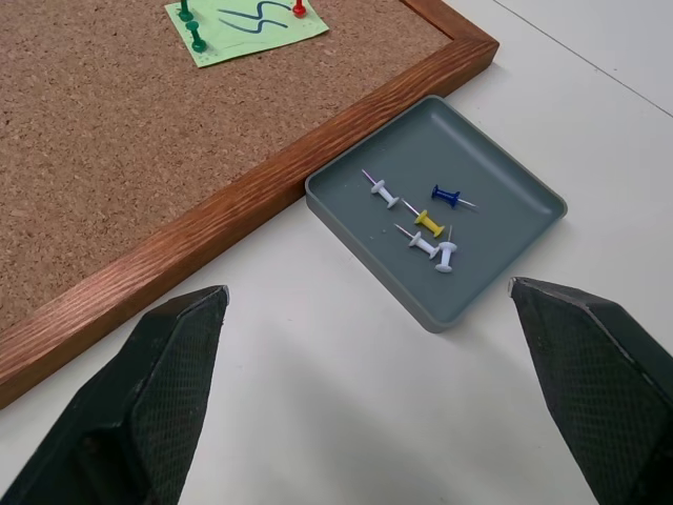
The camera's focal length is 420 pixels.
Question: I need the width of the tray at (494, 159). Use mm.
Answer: 90 millimeters

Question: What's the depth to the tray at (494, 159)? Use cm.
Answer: 20.7 centimeters

